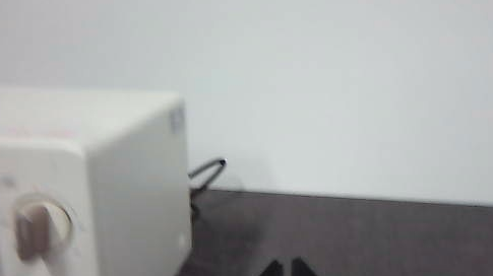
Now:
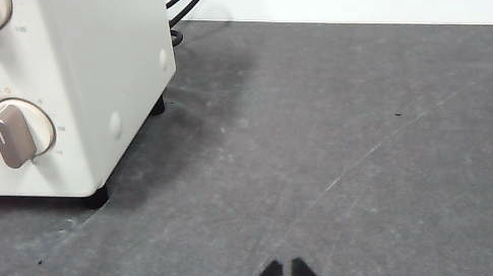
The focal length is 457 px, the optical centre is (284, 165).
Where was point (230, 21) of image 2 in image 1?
[242, 191]
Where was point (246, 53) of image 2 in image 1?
[254, 224]
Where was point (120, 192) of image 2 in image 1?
out of view
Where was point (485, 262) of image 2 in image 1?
out of view
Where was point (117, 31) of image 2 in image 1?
[147, 234]
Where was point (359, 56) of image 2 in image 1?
[357, 232]
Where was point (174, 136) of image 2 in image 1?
out of view
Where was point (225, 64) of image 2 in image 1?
[235, 236]
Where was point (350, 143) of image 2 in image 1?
out of view
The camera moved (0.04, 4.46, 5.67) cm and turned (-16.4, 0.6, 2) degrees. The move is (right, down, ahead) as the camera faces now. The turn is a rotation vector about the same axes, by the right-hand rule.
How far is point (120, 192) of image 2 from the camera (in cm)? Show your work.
Same point in image 1: out of view, so can't triangulate
Estimated depth ≈ 34.5 cm
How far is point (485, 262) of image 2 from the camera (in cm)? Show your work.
Same point in image 1: out of view, so can't triangulate
Estimated depth ≈ 28.6 cm
